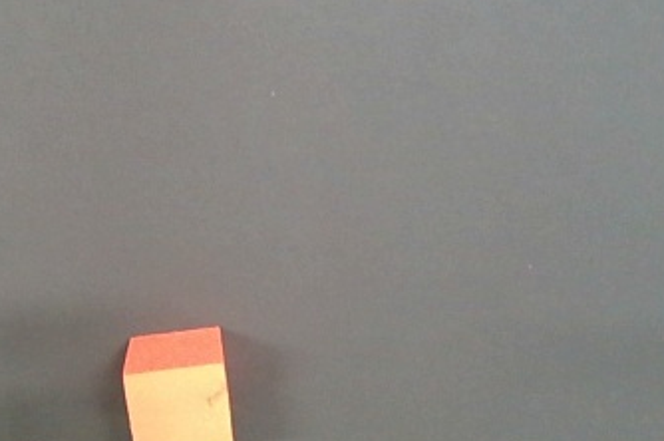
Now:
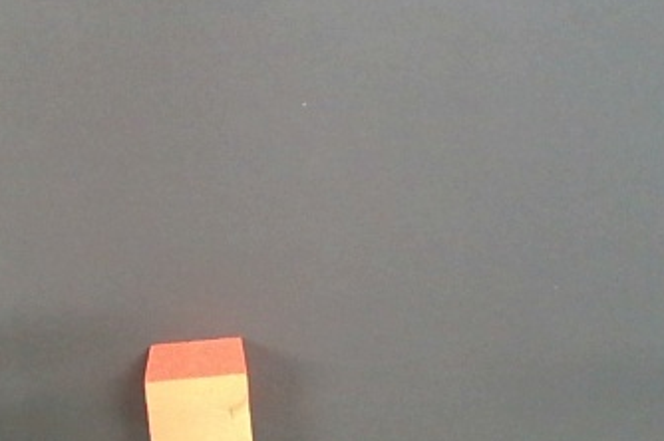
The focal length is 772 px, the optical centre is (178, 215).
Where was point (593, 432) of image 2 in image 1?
[572, 409]
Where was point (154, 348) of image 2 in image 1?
[133, 340]
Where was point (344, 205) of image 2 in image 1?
[316, 193]
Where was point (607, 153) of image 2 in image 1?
[577, 132]
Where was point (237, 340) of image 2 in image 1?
[215, 330]
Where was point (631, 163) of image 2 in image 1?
[601, 142]
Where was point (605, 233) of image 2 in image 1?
[577, 212]
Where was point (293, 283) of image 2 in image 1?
[268, 271]
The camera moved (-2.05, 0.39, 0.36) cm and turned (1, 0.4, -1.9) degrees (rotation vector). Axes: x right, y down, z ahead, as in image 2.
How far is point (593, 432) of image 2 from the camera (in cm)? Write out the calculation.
Match in image 1: (572, 409)
Lens distortion: small
With the camera's turn undone = (572, 409) rotated by (-1, -0.4, 1.9) degrees = (560, 436)
Disparity in x = 560 - 593 = -33 px
Pixels from centre = 560 - 178 = 382 px
Depth = (focal length * move right - pixels from centre * move ahead) / disparity = (772 * (-2.05) - 382 * 0.36) / (-33) = (-1582.6 - 137.52) / (-33) = -1720.12 / (-33) = 52.1 cm
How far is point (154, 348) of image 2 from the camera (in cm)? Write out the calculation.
Match in image 1: (133, 340)
Lens distortion: small
With the camera's turn undone = (133, 340) rotated by (-1, -0.4, 1.9) degrees = (123, 352)
Disparity in x = 123 - 154 = -31 px
Pixels from centre = 123 - 178 = -55 px
Depth = (focal length * move right - pixels from centre * move ahead) / disparity = (772 * (-2.05) - (-55) * 0.36) / (-31) = (-1582.6 - (-19.8)) / (-31) = -1562.8 / (-31) = 50.4 cm
